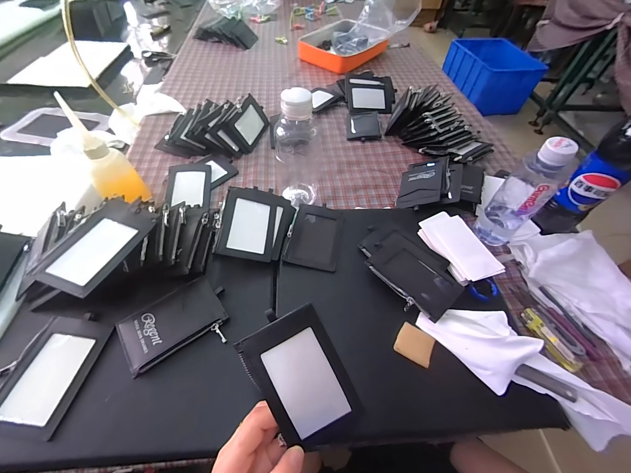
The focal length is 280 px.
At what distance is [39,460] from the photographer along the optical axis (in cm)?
25.1

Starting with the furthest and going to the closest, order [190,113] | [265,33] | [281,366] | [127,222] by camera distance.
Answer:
1. [265,33]
2. [190,113]
3. [127,222]
4. [281,366]

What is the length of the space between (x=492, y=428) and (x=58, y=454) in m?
0.42

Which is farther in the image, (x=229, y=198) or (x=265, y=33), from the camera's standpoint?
(x=265, y=33)

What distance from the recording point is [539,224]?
453 millimetres

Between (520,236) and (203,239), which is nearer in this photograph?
(203,239)

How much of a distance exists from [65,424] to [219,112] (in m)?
0.51

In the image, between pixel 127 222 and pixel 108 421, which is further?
pixel 127 222

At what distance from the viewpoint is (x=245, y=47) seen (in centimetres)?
86.4

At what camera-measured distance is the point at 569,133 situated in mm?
1602

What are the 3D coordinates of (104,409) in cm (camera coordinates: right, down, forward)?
(-21.0, 17.3, 27.5)

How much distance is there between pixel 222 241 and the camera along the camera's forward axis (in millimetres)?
356

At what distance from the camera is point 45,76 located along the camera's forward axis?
0.75 m

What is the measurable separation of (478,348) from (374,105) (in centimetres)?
56.9

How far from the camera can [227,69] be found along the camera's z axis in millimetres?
771

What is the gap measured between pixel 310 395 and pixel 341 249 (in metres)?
0.20

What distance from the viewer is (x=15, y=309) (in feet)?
1.07

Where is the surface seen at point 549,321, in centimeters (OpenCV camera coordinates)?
(31.2, 11.3, 36.7)

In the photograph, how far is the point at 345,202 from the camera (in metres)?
0.49

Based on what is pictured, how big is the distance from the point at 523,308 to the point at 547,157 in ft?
0.66

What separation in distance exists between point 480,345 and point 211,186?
466 millimetres

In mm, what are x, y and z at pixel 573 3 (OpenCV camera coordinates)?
(1377, -1244, 1474)

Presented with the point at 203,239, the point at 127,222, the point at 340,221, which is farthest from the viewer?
the point at 340,221
